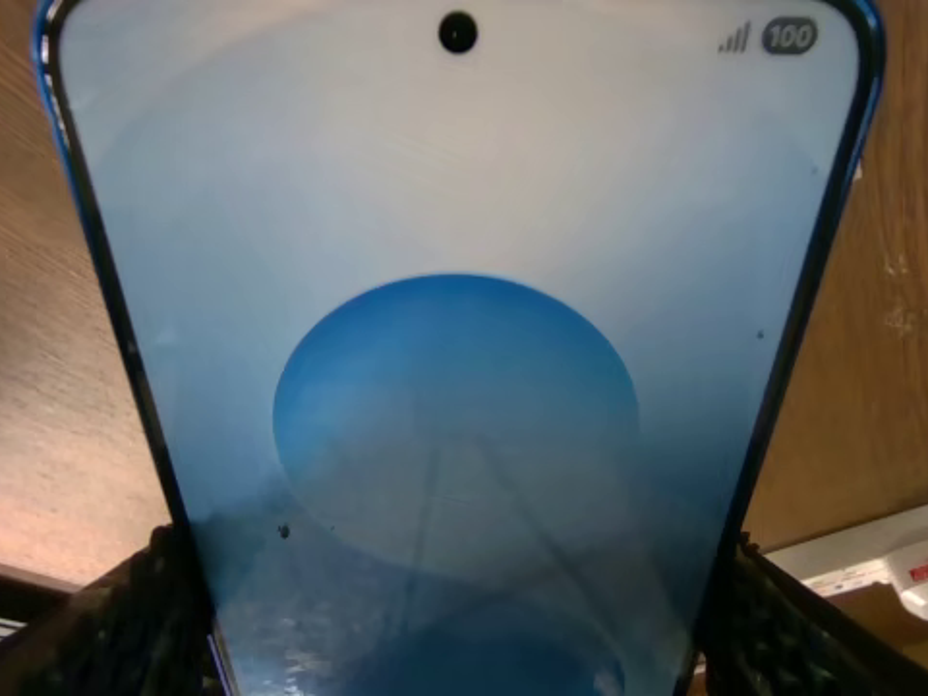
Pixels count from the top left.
If the robot turned its wrist camera as little as possible so that the white adapter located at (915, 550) just slipped out of view, would it turn right or left?
Answer:
left
Tallying items from right to left across the image, does the phone get tallied before the white adapter?
Answer:
no
Scanning this photo from top to bottom, which of the white adapter or the phone do you reach last?
Answer:
the white adapter
